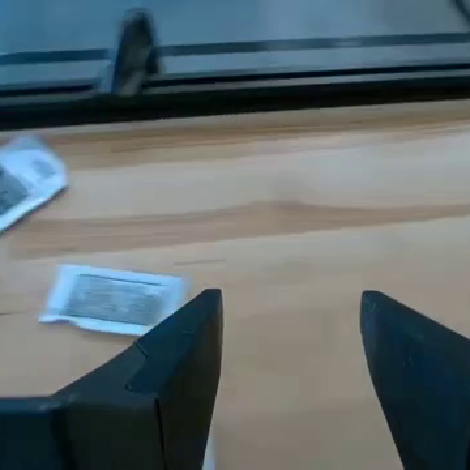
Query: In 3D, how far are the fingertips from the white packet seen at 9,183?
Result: 7.9 inches
